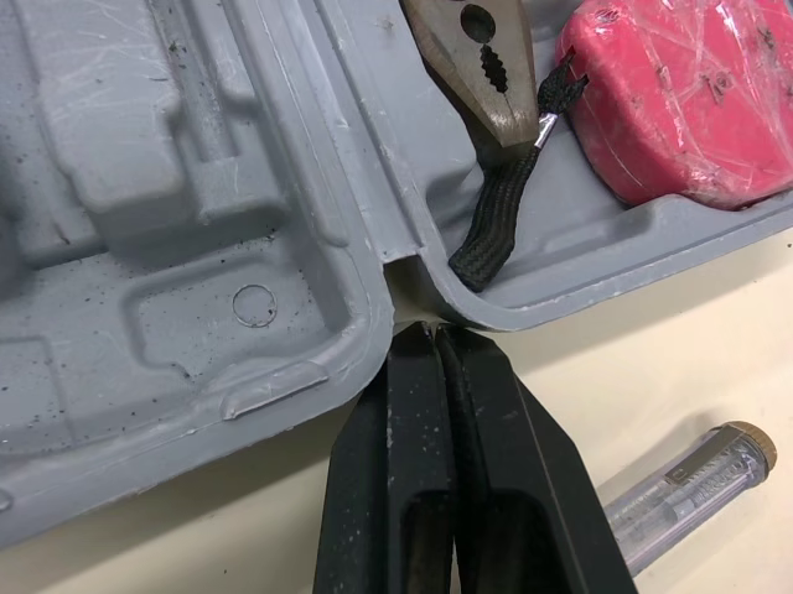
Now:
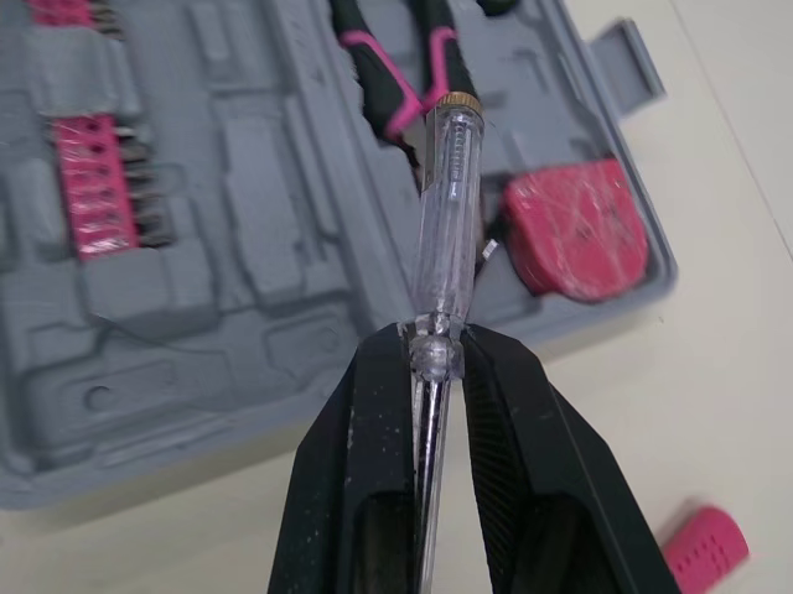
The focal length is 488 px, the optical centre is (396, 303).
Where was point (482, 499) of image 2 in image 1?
on the gripper
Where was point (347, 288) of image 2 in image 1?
[280, 202]
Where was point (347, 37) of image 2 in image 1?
out of view
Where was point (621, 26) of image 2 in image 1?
out of view
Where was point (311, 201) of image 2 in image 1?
[204, 42]
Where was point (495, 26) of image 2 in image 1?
out of view
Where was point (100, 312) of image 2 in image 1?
out of view
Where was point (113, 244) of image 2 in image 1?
out of view
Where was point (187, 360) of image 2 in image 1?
out of view
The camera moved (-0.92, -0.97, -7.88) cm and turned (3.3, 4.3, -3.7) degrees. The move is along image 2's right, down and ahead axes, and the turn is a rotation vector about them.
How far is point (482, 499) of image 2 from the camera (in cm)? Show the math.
Same point in image 1: it moves with the camera, so can't triangulate
Depth by eye ≈ 7.6 cm
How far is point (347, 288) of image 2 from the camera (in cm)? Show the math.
Same point in image 1: (280, 202)
Lens distortion: small
With the camera's turn undone = (280, 202) rotated by (-3.3, -4.3, 3.7) degrees = (248, 221)
Shift in x = 248 − 347 = -99 px
Pixels from centre = 248 − 396 = -148 px
Depth = (focal length × move right − pixels from centre × move ahead) ÷ shift = (488 × (-0.92) − (-148) × (-7.88)) ÷ (-99) = (-448.96 − 1166.24) ÷ (-99) = -1615.2 ÷ (-99) = 16.3 cm
